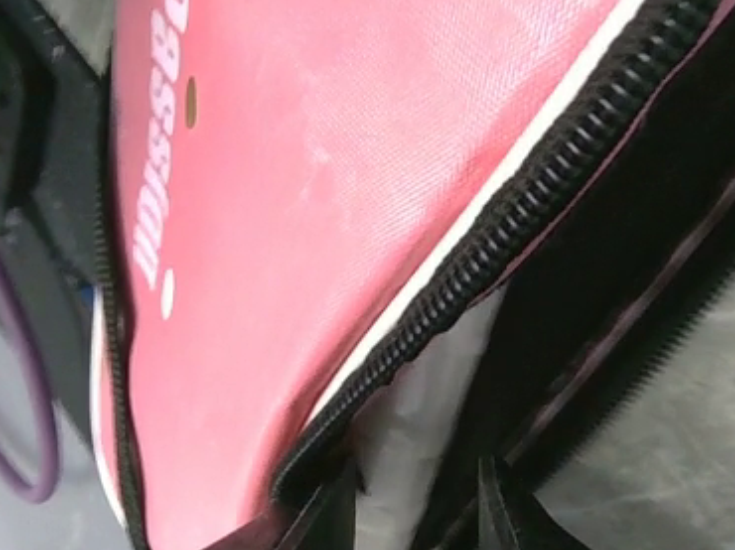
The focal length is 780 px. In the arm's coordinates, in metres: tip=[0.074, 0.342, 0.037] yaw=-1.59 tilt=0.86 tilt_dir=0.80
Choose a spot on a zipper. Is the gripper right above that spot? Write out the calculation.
Zipper: pixel (592, 128)
Going straight down, the gripper lands at: (414, 474)
Offset right in the image ≈ 0.045 m
Offset up in the image ≈ 0.064 m
Image right, in the arm's axes = (cos(yaw), sin(yaw)) = (cos(-1.59), sin(-1.59)) = (-0.019, -1.000)
Image up, in the arm's axes = (-sin(yaw), cos(yaw)) = (1.000, -0.019)
Move = offset right * image right + offset up * image up = 0.045 * (-0.019, -1.000) + 0.064 * (1.000, -0.019) = (0.063, -0.046) m
Target = tip + move = (0.074, 0.342) + (0.063, -0.046) = (0.137, 0.296) m
Distance to move = sqrt(0.063^2 + (-0.046)^2) = 0.078 m
Lined up (within 0.02 m)? 0.078 >= 0.02, so no
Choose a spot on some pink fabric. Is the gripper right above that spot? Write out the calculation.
Pink fabric: pixel (372, 52)
Going straight down, the gripper lands at: (414, 474)
Offset right in the image ≈ 0.009 m, after correcting for the viewing angle (in raw pixels, the point is left of the landing spot)
Offset up in the image ≈ 0.073 m
Image right, in the arm's axes = (cos(yaw), sin(yaw)) = (cos(-1.59), sin(-1.59)) = (-0.019, -1.000)
Image up, in the arm's axes = (-sin(yaw), cos(yaw)) = (1.000, -0.019)
Move = offset right * image right + offset up * image up = 0.009 * (-0.019, -1.000) + 0.073 * (1.000, -0.019) = (0.073, -0.010) m
Target = tip + move = (0.074, 0.342) + (0.073, -0.010) = (0.147, 0.332) m
Distance to move = sqrt(0.073^2 + (-0.010)^2) = 0.074 m
Lined up (within 0.02 m)? 0.074 >= 0.02, so no
